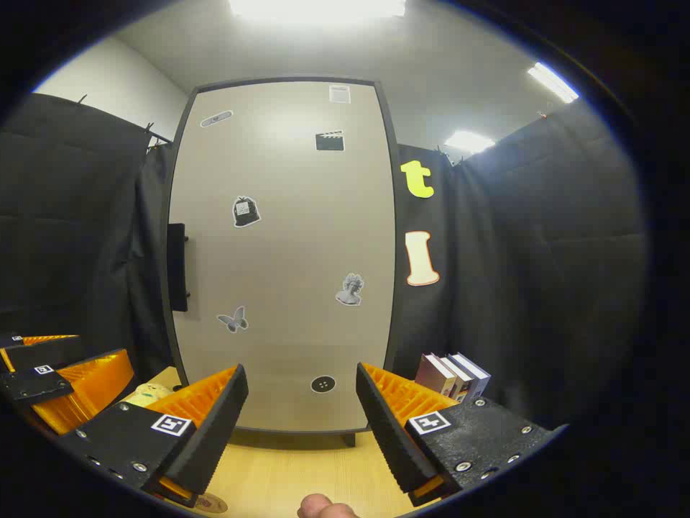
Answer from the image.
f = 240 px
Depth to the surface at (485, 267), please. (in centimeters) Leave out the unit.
94.0

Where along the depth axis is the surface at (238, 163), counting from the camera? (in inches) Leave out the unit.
11.9

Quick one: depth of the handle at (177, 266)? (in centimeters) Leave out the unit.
27.3

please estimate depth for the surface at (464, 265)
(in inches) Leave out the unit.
40.5

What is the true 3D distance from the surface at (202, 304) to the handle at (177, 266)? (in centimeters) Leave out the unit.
7.9

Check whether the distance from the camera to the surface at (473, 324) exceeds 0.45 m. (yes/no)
yes

